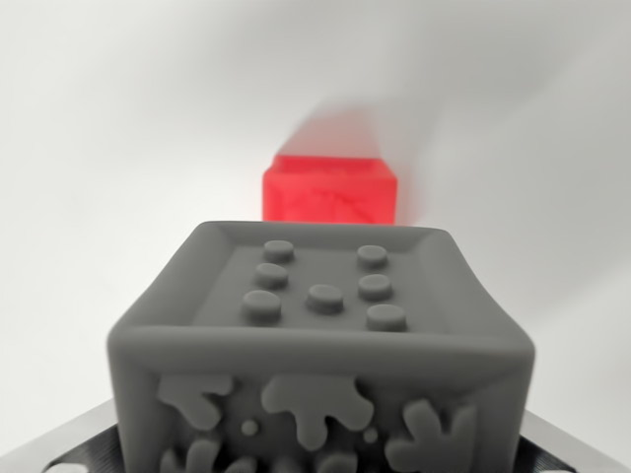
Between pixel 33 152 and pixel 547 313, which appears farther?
pixel 547 313

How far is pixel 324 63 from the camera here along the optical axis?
0.757 feet

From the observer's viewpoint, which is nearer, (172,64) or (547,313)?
(172,64)

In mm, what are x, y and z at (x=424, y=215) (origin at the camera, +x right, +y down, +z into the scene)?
(52, -10, 251)

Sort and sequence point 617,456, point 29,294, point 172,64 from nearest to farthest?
point 172,64
point 29,294
point 617,456

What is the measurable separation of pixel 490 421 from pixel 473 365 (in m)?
0.010

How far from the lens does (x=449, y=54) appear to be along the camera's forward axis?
0.751 feet

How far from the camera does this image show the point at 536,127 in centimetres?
23.8

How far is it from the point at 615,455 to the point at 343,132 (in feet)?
0.819

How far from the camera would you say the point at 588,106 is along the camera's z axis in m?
0.235

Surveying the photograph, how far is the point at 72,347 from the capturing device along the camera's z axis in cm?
27.4

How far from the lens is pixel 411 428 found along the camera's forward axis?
0.233 feet

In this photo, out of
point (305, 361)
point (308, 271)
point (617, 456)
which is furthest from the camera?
point (617, 456)

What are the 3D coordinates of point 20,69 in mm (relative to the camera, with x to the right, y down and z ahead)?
(-143, -78, 233)

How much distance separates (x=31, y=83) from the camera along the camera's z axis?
9.24 inches

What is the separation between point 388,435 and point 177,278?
4.3 cm

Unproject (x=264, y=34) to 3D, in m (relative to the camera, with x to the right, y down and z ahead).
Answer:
(-0.026, -0.092, 0.227)

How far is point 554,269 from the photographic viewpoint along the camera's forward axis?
259 millimetres

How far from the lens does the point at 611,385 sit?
10.92 inches

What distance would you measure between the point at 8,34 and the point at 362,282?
233mm

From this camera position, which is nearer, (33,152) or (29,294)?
(33,152)

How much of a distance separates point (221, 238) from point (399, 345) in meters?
0.048
